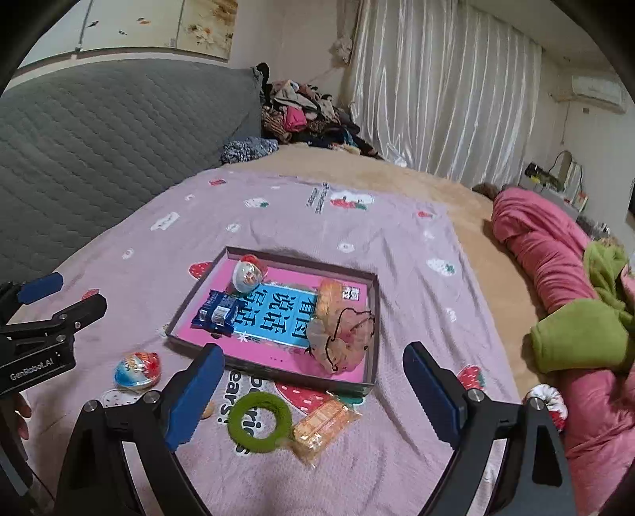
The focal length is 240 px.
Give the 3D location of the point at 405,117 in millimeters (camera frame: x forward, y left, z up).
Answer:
(1919, -899, 1590)

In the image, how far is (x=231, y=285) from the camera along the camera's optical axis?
432mm

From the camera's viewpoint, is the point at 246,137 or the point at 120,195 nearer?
the point at 120,195

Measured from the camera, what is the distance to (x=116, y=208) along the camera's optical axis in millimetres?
576

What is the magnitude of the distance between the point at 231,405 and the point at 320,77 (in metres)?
2.780

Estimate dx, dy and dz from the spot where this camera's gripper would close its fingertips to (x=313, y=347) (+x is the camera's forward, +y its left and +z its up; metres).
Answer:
(0.171, 0.004, -0.053)

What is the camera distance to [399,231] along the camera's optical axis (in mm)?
634

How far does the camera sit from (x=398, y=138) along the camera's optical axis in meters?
2.069

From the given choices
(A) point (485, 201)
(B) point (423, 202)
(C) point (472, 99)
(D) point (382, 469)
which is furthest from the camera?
(C) point (472, 99)

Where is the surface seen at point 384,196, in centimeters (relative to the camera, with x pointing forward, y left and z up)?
(85.0, -25.7, 30.0)

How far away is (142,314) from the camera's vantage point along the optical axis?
0.343 m

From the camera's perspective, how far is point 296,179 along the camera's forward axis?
87.2 cm

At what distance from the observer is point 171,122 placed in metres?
0.720

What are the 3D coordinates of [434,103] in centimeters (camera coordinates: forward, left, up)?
(177.7, -120.7, 175.4)

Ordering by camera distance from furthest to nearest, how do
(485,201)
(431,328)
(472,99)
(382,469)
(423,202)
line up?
(472,99), (485,201), (423,202), (431,328), (382,469)

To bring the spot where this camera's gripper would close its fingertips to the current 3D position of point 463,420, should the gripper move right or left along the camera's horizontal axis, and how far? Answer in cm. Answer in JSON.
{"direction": "right", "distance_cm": 4.8}

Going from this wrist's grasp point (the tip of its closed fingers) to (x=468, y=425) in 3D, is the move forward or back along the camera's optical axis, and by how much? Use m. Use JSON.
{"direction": "back", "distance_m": 0.074}

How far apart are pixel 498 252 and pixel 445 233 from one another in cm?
23.4

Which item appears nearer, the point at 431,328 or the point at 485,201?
the point at 431,328

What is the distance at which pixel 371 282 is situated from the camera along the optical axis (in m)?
0.456

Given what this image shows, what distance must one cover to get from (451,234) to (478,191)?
3.676 feet

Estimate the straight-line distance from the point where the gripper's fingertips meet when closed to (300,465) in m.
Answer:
0.192

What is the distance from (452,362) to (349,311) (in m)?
0.200

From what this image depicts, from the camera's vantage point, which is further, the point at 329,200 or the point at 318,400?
the point at 329,200

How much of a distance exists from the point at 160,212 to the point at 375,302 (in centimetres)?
63.2

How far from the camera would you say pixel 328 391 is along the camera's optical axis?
0.989 ft

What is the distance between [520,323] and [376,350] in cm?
41.5
